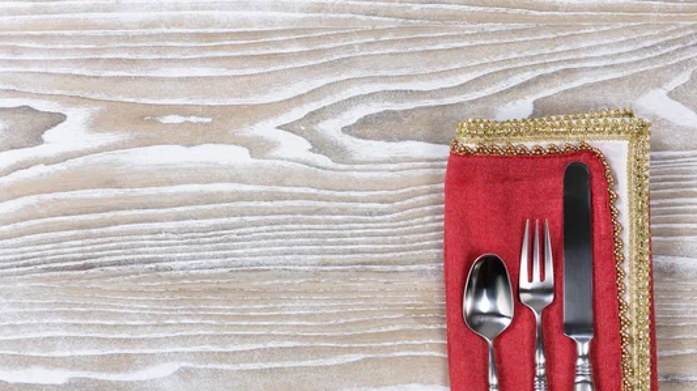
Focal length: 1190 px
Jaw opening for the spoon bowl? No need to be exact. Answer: Roughly 3 centimetres
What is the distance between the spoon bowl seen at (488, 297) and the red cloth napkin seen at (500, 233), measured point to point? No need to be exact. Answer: Roughly 4 centimetres
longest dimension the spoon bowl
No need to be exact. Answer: Roughly 6 centimetres
